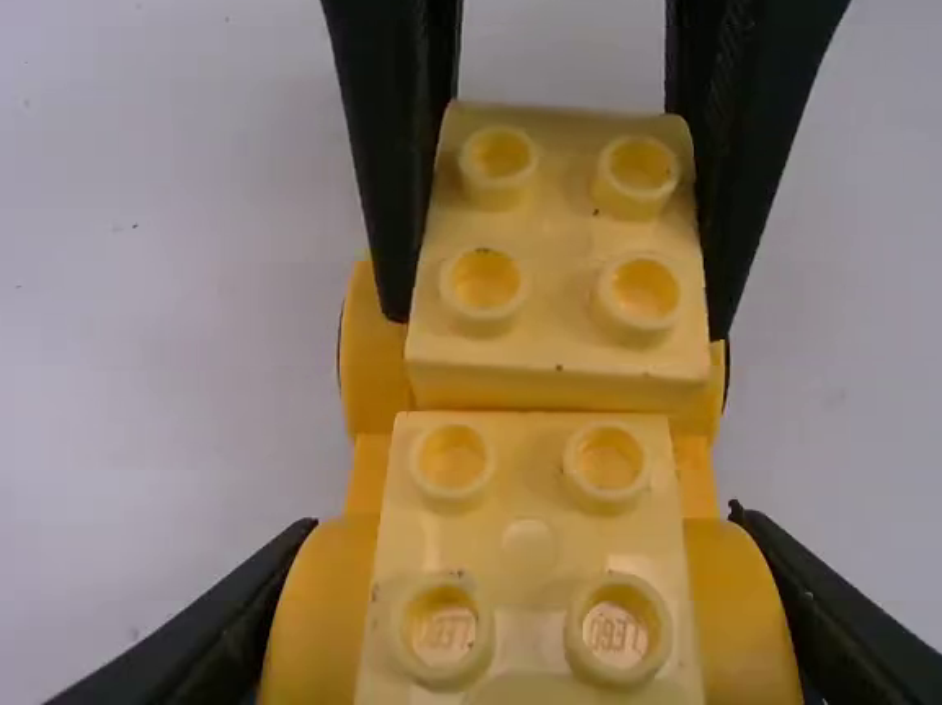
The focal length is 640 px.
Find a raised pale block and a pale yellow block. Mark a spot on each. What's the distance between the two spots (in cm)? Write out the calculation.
Raised pale block: pixel (557, 248), depth ≈ 7.2 cm
Pale yellow block: pixel (531, 536), depth ≈ 6.2 cm
Offset across the image ≈ 2.9 cm
Depth offset = 7.2 - 6.2 = 1.0 cm
Distance = √(offset across the image² + depth offset²) = √(2.9² + 1.0²) = 3.1 cm
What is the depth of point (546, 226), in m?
0.07
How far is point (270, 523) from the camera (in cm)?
10.6
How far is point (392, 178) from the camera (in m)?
0.07
